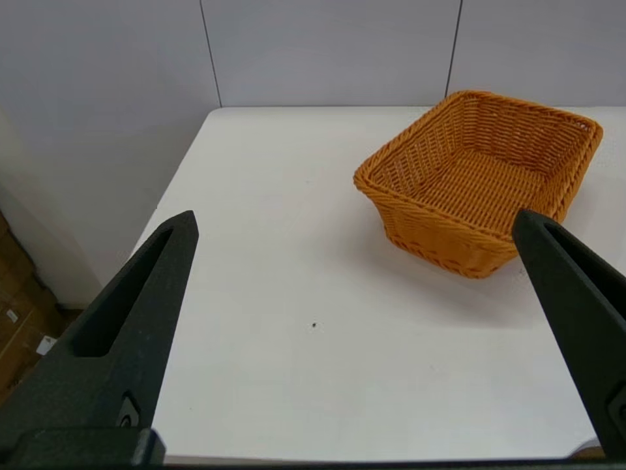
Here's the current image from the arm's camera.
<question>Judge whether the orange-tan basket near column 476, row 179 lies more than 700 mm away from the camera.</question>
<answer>no</answer>
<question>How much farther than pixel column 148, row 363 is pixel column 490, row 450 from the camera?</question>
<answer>approx. 228 mm</answer>
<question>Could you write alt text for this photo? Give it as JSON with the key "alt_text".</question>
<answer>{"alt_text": "An empty orange-brown woven basket on a white table, seen between two dark gripper fingers."}</answer>
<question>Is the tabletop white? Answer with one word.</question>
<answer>Yes</answer>
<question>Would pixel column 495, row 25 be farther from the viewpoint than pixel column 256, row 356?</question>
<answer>yes</answer>
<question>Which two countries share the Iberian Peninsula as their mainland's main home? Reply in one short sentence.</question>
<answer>Spain and Portugal share most of the Iberian Peninsula.</answer>
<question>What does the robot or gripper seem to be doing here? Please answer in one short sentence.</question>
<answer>It seems to be positioned over a white table, perhaps about to handle the woven container or put something in it.</answer>
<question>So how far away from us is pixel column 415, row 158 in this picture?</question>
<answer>approx. 514 mm</answer>
